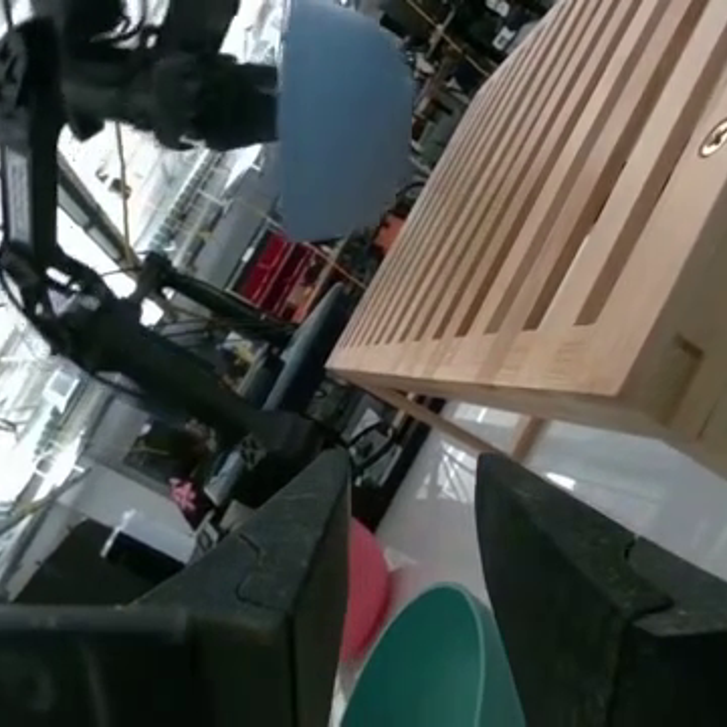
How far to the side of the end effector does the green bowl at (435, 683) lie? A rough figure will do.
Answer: 4 cm to the right
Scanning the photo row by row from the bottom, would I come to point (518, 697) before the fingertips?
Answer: Yes
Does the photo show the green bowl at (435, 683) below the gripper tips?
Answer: Yes
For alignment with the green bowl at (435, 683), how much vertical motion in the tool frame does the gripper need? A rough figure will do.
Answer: 25 cm down
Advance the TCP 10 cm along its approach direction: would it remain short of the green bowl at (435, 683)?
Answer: Yes
